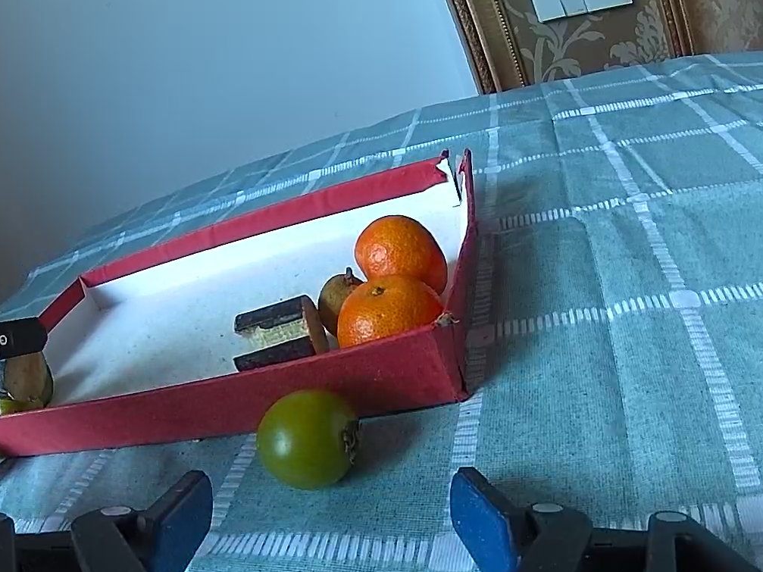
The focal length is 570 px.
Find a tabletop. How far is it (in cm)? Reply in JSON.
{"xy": [679, 334], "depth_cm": 18.2}
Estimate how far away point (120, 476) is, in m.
0.24
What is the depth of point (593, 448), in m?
0.16
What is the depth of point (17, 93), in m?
0.86
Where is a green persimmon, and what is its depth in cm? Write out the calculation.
Pixel: (308, 439)
Opposite edges: (256, 439), (358, 439)
Size in the image = 358 - 256 = 102 px
Real size: about 3.4 cm
Depth = focal length * real size / size in the image = 570 * 3.4 / 102 = 19.0 cm
